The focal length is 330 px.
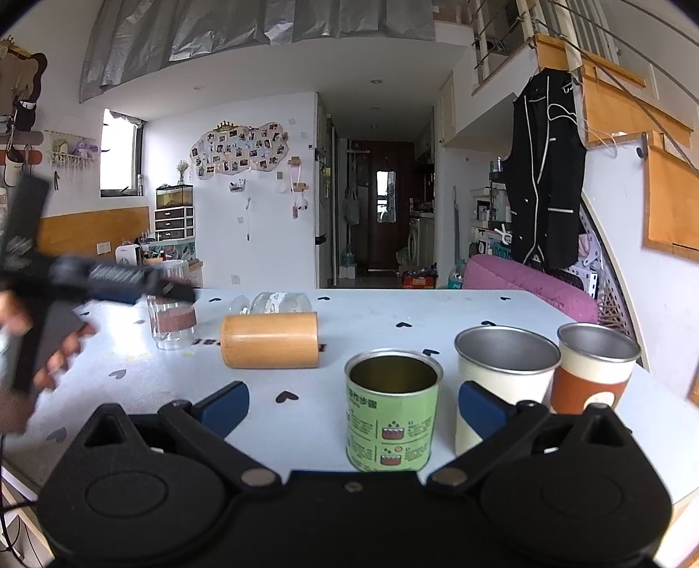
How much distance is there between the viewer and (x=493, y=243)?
4.832 ft

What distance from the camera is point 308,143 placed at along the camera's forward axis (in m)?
2.474

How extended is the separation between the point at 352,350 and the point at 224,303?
14.76 inches

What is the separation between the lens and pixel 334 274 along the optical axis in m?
3.882

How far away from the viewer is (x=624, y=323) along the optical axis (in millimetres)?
590

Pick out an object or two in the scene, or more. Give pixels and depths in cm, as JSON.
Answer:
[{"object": "green can", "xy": [391, 413], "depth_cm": 21.3}, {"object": "pink sofa", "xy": [529, 284], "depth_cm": 85.1}]

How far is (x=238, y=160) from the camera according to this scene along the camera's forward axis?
2517mm

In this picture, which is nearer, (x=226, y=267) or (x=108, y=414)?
(x=108, y=414)

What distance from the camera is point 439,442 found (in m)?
0.273

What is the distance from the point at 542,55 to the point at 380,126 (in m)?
3.010

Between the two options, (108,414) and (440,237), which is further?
(440,237)

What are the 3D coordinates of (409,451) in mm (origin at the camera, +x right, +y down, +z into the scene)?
(40, 112, 225)

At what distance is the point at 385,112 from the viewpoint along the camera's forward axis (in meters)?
2.919

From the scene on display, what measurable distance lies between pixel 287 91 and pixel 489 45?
1.695 meters

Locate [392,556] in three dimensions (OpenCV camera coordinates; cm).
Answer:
(0.5, 3.8, 3.7)

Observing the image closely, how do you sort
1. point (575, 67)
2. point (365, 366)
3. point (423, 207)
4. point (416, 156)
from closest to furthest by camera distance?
point (365, 366), point (575, 67), point (423, 207), point (416, 156)

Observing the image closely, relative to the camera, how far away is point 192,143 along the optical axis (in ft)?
8.080
